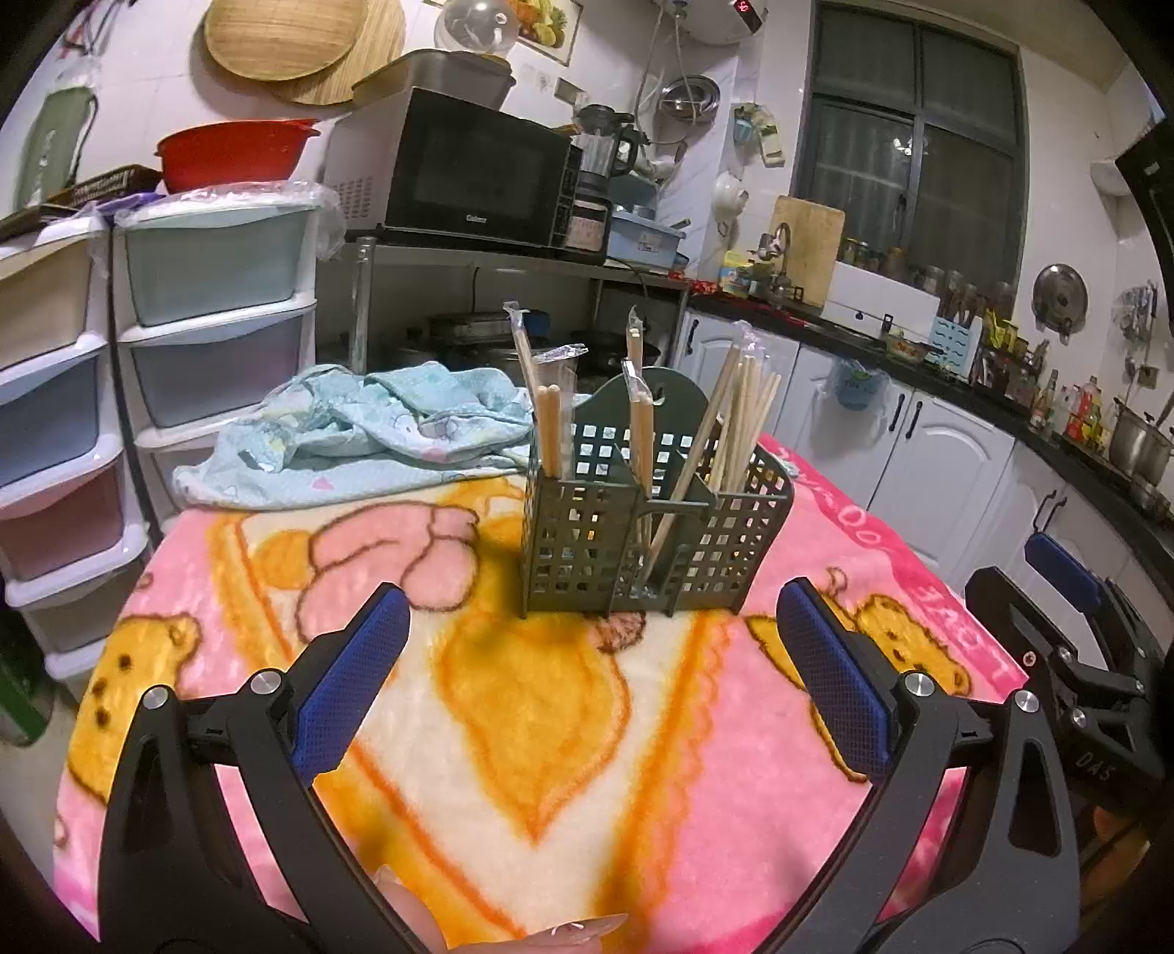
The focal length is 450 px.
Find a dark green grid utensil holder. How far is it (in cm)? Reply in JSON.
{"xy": [580, 555], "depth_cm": 28.4}
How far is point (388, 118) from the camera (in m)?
0.534
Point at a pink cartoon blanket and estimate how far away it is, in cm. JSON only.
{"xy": [544, 770], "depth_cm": 19.6}
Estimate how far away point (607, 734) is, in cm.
22.3
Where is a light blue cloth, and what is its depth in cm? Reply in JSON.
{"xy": [336, 435], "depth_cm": 39.1}
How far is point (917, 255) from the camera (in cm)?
142.3
